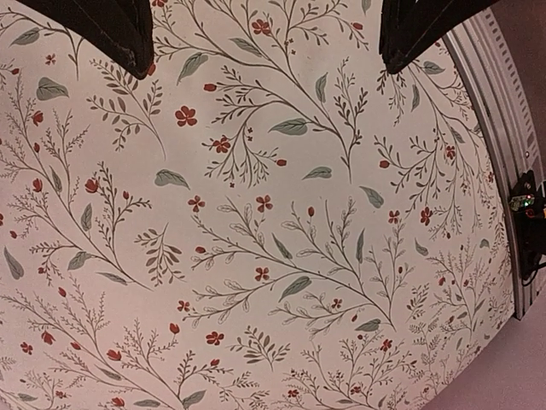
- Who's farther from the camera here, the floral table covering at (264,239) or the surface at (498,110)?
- the surface at (498,110)
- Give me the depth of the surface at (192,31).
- approx. 195 millimeters
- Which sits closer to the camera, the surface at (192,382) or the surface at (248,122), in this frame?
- the surface at (248,122)
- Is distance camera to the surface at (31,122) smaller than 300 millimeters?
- yes
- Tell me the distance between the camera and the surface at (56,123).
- approx. 183 millimeters
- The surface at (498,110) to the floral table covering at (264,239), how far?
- approx. 343 millimeters
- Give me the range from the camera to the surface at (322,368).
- approx. 293 millimeters
